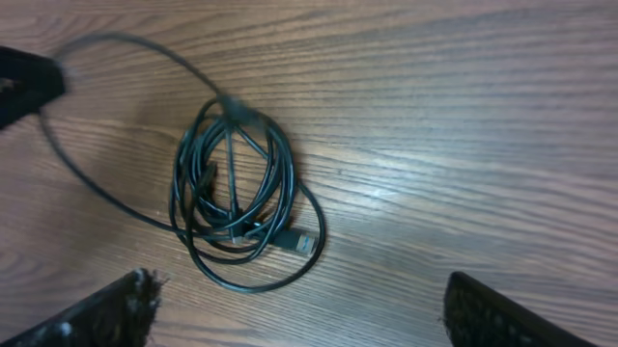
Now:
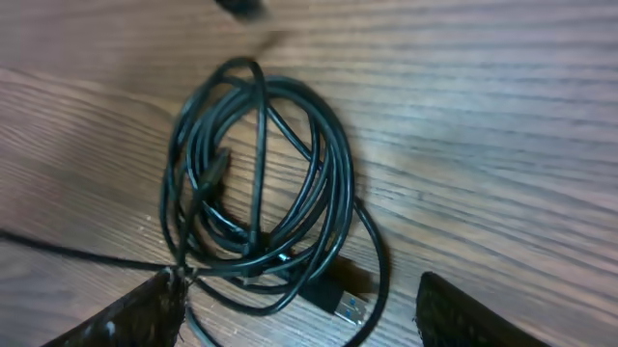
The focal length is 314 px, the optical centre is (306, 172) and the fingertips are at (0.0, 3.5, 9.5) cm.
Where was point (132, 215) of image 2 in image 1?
[146, 213]
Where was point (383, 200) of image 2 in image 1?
[317, 177]
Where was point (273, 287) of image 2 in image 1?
[250, 246]
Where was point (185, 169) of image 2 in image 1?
[186, 177]
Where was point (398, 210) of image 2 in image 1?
[327, 182]
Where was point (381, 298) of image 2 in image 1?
[321, 240]
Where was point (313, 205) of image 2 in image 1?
[272, 185]
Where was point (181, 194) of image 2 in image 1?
[183, 191]
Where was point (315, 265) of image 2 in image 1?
[275, 222]
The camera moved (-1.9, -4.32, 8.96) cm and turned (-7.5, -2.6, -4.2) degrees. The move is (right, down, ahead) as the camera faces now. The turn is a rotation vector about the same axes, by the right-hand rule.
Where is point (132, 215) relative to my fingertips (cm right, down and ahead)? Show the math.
Match in image 1: (146, 213)
Lens distortion: small
With the camera's turn undone = (146, 213) rotated by (7.5, 2.6, 4.2) degrees = (163, 160)
Shift in y = 160 - 215 = -55 px
Pixels from centre = 160 - 172 = -12 px
Depth = (focal length * move down - pixels from centre * move ahead) / shift = (314 * (-4.32) - (-12) * 8.96) / (-55) = (-1356.48 - (-107.52)) / (-55) = -1248.96 / (-55) = 22.7 cm
Right of the camera = (x - centre x) * depth / focal length = (132 - 306) * 22.7 / 314 = -12.6 cm
Down from the camera = (y - centre y) * depth / focal length = (215 - 172) * 22.7 / 314 = 3.1 cm
Offset = (right, down, depth) - fingertips = (-12.6, 3.1, 22.7) - (0.0, 3.5, 9.5) = (-12.6, -0.4, 13.2) cm
Between the fingers? no
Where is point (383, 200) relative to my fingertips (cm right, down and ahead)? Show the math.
Match in image 1: (317, 177)
Lens distortion: small
With the camera's turn undone = (317, 177) rotated by (7.5, 2.6, 4.2) degrees = (333, 137)
Shift in y = 137 - 200 = -63 px
Pixels from centre = 137 - 172 = -35 px
Depth = (focal length * move down - pixels from centre * move ahead) / shift = (314 * (-4.32) - (-35) * 8.96) / (-63) = (-1356.48 - (-313.6)) / (-63) = -1042.88 / (-63) = 16.6 cm
Right of the camera = (x - centre x) * depth / focal length = (383 - 306) * 16.6 / 314 = 4.1 cm
Down from the camera = (y - centre y) * depth / focal length = (200 - 172) * 16.6 / 314 = 1.5 cm
Offset = (right, down, depth) - fingertips = (4.1, 1.5, 16.6) - (0.0, 3.5, 9.5) = (4.1, -2.0, 7.1) cm
Between the fingers? no
